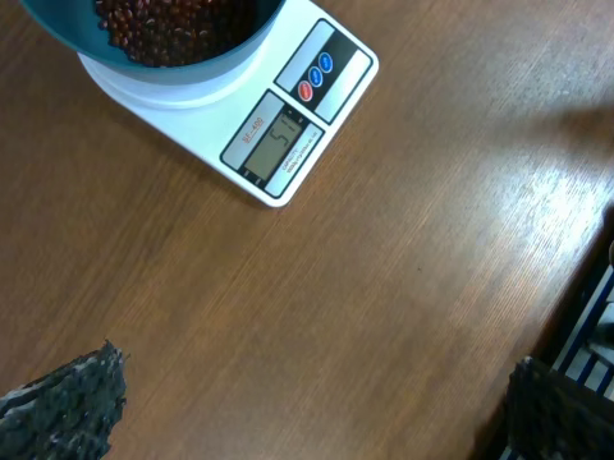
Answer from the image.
- what's the real distance the display located at [278, 138] to pixel [236, 61]
(Unit: cm) Roughly is fine. Tell me briefly.
- About 7 cm, straight-line.
- Quick one: depth of the display located at [278, 138] in cm? Roughly is fine. Tell me briefly.
- 32 cm or so.
- Depth reading at pixel [41, 147] in cm? Roughly is fine. Tell me briefly.
- About 33 cm.
- How far from pixel [383, 254] is pixel [182, 145] in cm? Roughly is fine. Tell me briefly.
- I'd say 18 cm.
- How far is pixel [383, 254] from where the picture was taken in cm? Roughly is fine. Tell me briefly.
- 35 cm or so.
